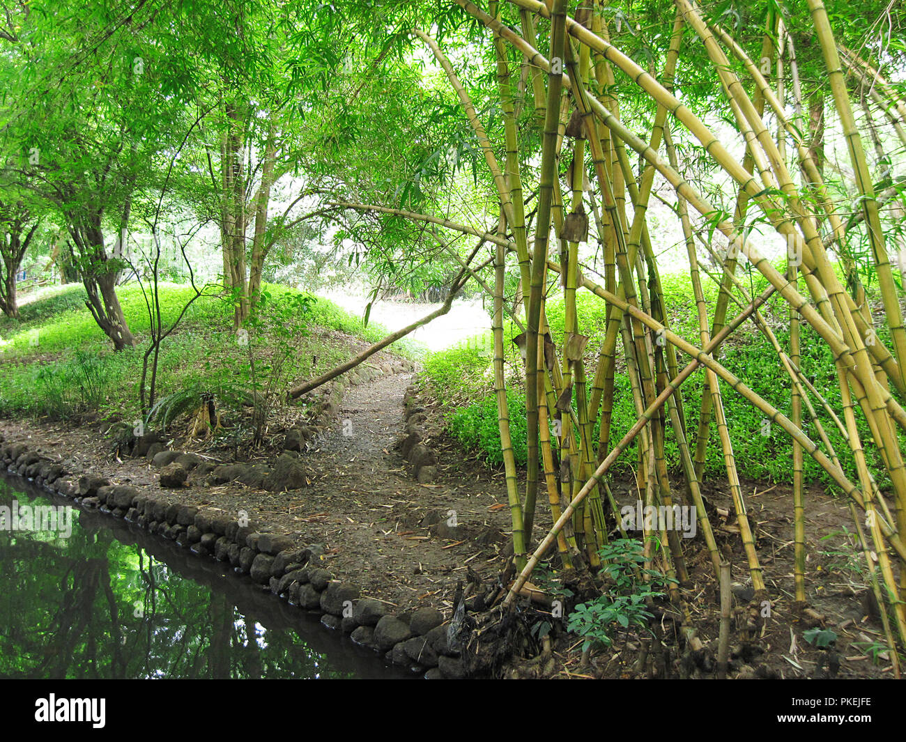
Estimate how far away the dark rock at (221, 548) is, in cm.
364.5
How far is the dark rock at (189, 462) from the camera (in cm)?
473.4
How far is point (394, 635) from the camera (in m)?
2.590
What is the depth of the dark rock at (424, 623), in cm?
256.1
